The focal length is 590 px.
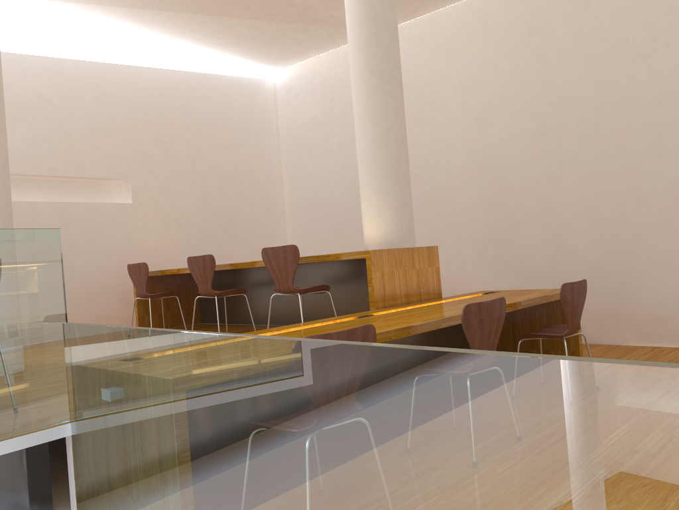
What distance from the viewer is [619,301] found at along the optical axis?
5143 mm

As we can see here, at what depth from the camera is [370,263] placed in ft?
12.3

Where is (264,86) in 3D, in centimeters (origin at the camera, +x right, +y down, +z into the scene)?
(-102, -228, 799)

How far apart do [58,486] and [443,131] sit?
4927mm

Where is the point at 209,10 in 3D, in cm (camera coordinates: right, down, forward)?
(-132, -248, 597)

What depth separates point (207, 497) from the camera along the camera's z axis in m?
1.52

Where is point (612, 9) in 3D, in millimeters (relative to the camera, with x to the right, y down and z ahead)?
(2353, -2113, 5072)

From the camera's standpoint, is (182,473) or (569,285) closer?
(182,473)

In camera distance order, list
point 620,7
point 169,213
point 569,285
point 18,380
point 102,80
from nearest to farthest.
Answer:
point 18,380 < point 569,285 < point 620,7 < point 102,80 < point 169,213

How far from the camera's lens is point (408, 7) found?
6.18 m

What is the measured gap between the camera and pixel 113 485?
202 centimetres

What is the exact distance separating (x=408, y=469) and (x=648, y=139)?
4828mm

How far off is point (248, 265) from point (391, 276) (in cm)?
130

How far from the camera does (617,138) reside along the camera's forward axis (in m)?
5.09

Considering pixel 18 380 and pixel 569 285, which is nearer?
pixel 18 380

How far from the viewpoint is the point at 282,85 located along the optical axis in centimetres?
803

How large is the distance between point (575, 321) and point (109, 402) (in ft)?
8.79

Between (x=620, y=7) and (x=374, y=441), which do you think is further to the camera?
(x=620, y=7)

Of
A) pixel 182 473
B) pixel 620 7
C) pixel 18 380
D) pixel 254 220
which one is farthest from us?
pixel 254 220

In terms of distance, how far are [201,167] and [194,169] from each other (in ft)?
0.32

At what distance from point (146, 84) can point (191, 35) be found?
756 millimetres

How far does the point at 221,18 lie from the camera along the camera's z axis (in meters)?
6.19

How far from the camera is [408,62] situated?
6565mm
